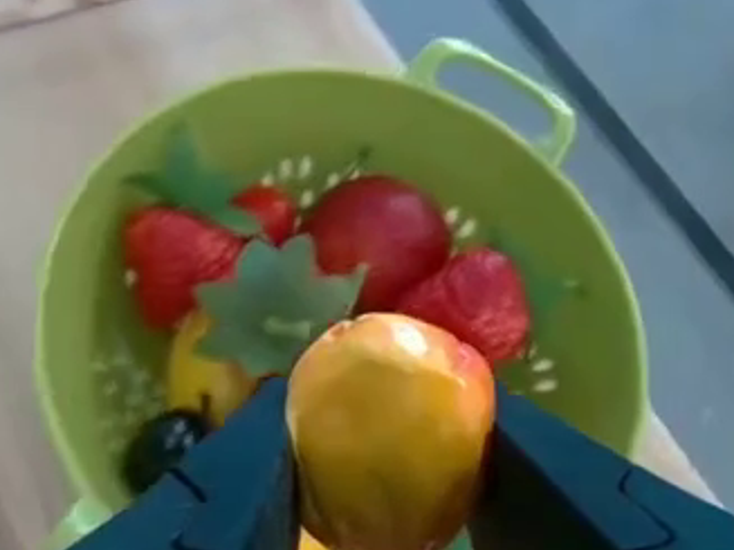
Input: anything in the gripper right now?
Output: an orange-yellow fruit
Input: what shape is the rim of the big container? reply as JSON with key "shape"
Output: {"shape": "round"}
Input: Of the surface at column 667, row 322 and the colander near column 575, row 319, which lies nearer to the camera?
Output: colander near column 575, row 319
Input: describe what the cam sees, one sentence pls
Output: A gripper with dark fingers holds an orange-yellow fruit over a green colander containing red and yellow fruit, a dark round item and green leaves.
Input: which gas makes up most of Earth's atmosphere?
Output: nitrogen
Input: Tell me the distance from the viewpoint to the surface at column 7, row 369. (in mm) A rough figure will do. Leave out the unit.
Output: 220
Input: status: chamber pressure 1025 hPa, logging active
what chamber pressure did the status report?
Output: The chamber pressure was reported as 1025 hPa.
